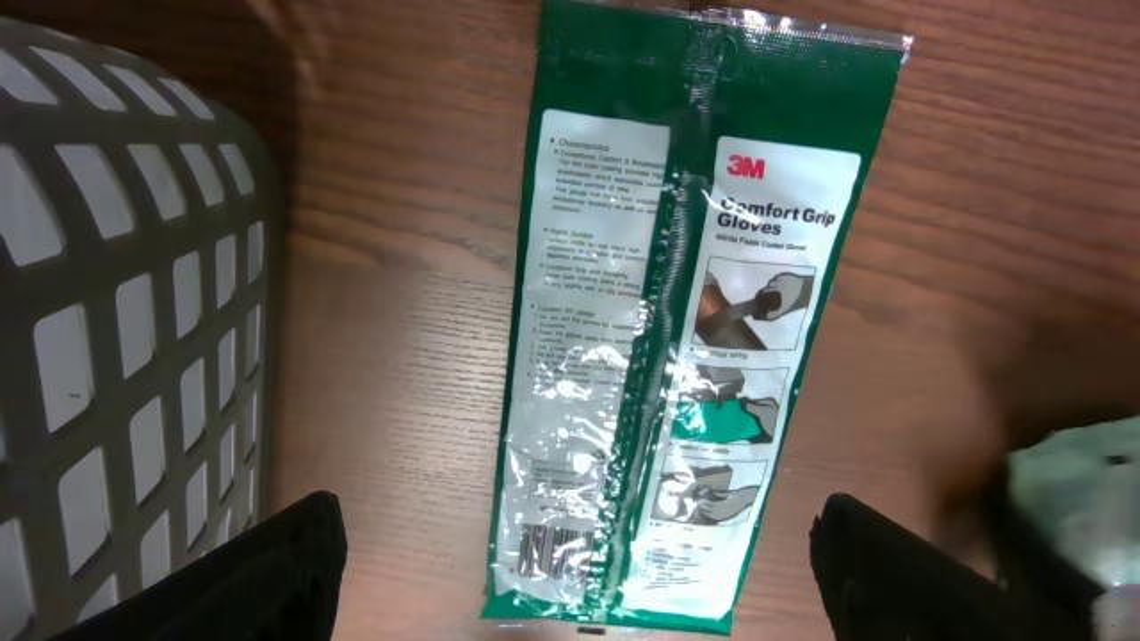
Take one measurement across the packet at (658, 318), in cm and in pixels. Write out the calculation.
Actual span ≈ 13.3 cm
Opposite edges: (516, 302), (813, 337)
Apparent span = √((813 − 516)² + (337 − 302)²) = 299 px
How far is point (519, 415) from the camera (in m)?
0.271
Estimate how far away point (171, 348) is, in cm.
15.1
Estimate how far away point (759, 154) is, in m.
0.230
